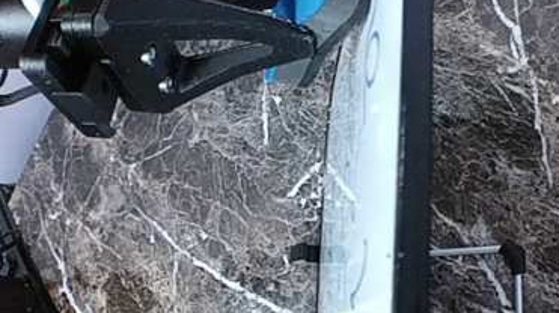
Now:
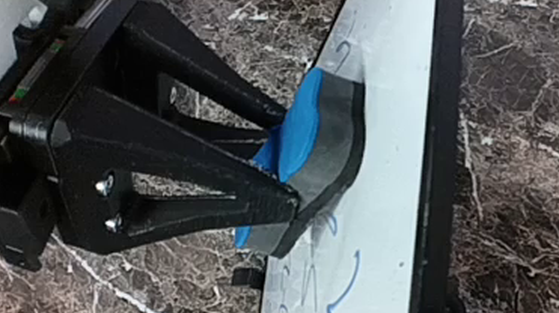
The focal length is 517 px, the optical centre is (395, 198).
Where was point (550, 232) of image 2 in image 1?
out of view
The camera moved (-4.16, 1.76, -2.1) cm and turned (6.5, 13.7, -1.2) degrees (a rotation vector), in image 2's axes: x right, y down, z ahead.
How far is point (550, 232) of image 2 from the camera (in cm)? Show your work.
Match in image 1: out of view, so can't triangulate
Depth by eye ≈ 36.7 cm
